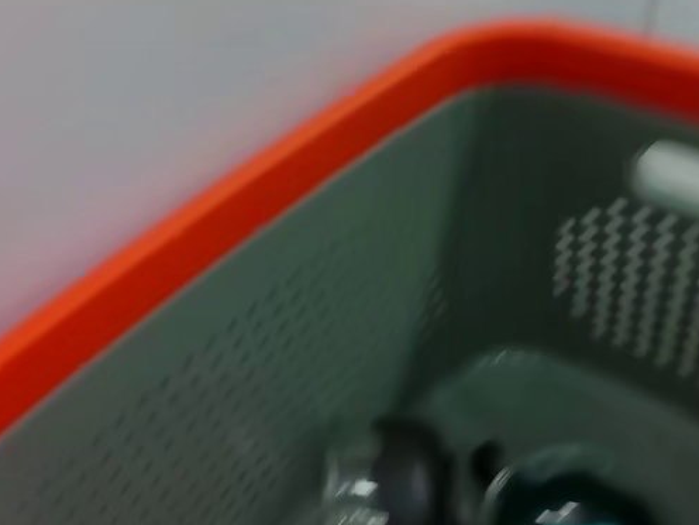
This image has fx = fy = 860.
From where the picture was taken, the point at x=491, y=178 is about 34.5 centimeters away.
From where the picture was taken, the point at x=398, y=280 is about 34.5 centimeters away.
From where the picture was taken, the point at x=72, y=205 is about 25.2 centimeters away.
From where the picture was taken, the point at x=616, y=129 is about 31.8 centimeters away.
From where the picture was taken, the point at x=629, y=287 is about 36.1 centimeters away.
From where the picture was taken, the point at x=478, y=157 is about 33.6 centimeters away.
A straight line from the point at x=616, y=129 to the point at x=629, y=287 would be 7.5 centimeters long.
